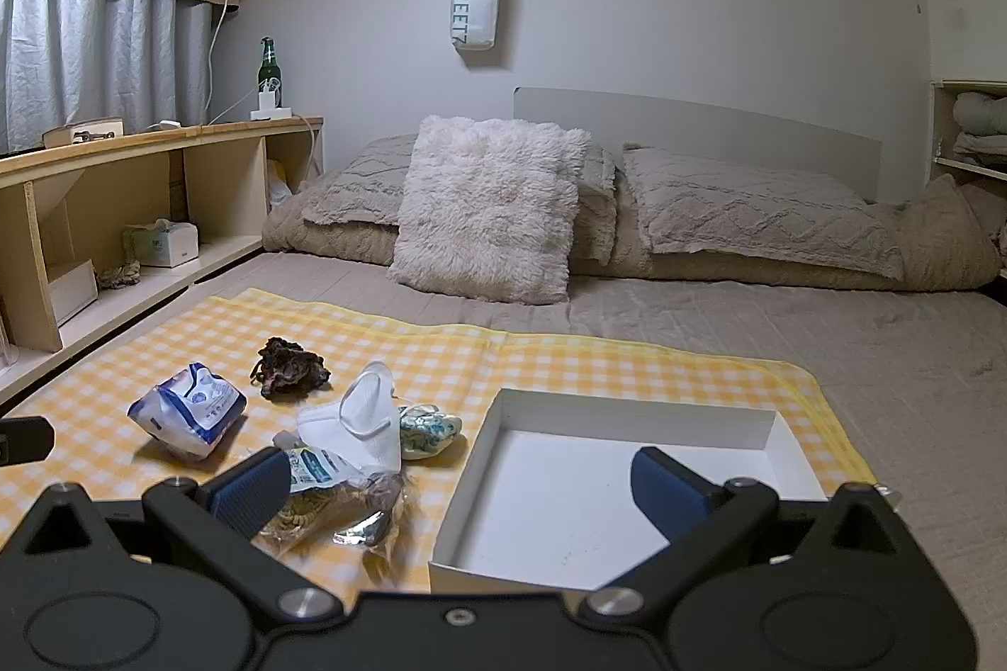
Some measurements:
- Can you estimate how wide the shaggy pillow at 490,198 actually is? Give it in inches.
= 13.3
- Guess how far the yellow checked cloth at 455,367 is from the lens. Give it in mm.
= 722
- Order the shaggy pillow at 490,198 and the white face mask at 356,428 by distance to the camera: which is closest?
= white face mask
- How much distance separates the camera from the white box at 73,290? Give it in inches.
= 27.8
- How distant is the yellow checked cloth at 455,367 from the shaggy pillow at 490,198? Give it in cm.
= 38.4
